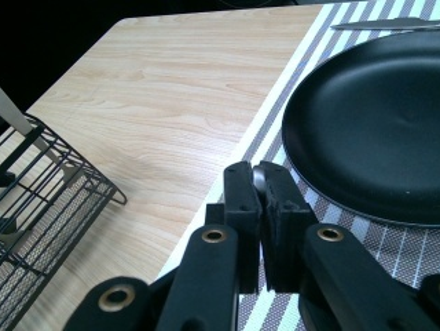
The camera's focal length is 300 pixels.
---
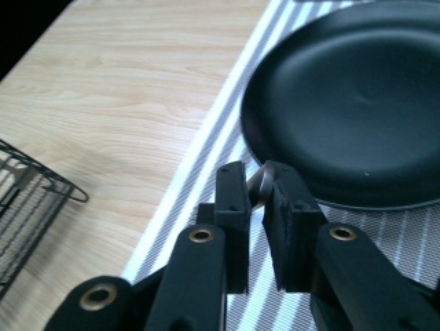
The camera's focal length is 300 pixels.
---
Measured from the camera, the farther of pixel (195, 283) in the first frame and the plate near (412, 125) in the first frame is the plate near (412, 125) in the first frame.
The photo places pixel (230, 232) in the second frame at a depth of 3 in.
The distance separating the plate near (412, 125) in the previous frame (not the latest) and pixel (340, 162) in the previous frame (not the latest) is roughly 3 in.
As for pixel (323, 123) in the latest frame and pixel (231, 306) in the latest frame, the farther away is pixel (323, 123) in the latest frame.
